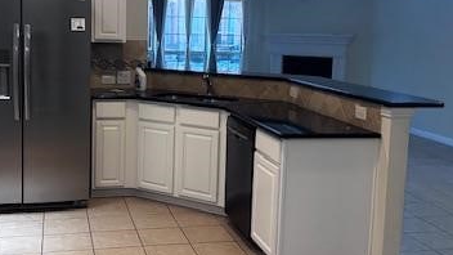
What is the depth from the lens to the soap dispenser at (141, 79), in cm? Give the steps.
Opposite edges: (140, 66), (142, 92)
Physical size across the view ≈ 23.0 cm
Size in pixels = √((142 − 140)² + (92 − 66)²) = 26 px
Focal length ≈ 550 px
Depth = focal length × physical size ÷ size in pixels = 550 × 23.0 ÷ 26 = 486.5 cm
